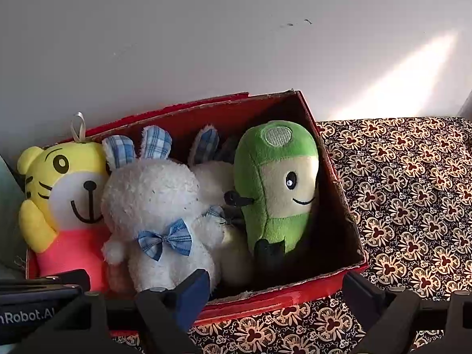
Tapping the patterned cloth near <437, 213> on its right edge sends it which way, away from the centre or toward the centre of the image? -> toward the centre
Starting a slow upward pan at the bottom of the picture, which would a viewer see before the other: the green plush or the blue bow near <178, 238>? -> the blue bow
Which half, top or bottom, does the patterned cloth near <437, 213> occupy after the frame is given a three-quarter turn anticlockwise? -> bottom
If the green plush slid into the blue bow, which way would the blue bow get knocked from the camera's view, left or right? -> left
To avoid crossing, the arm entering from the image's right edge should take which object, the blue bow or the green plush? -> the green plush
